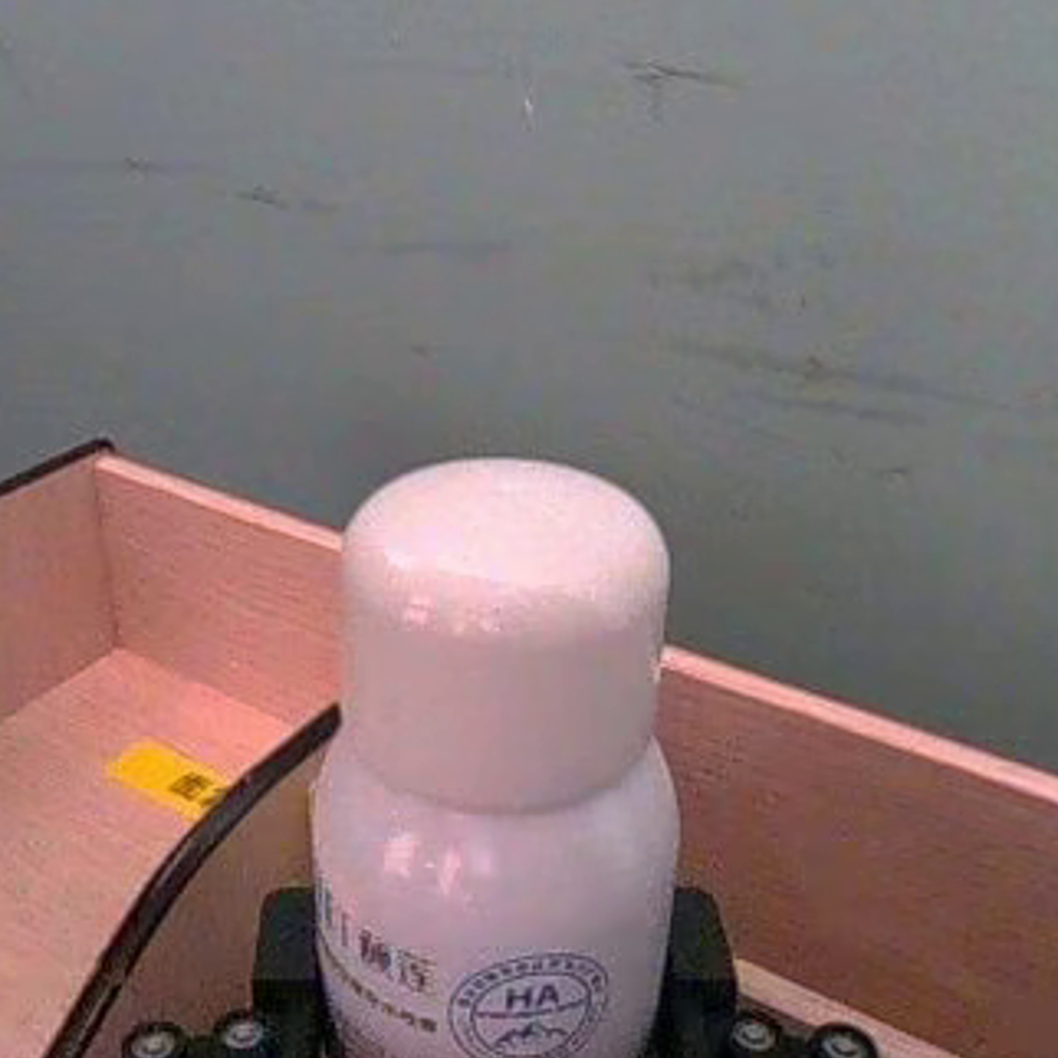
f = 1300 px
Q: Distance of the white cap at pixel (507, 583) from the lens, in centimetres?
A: 11.5 centimetres
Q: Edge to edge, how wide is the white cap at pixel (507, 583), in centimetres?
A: 3.0 centimetres
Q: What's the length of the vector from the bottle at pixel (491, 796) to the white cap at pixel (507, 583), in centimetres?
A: 2.2 centimetres
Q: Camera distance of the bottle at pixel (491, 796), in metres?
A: 0.122 metres
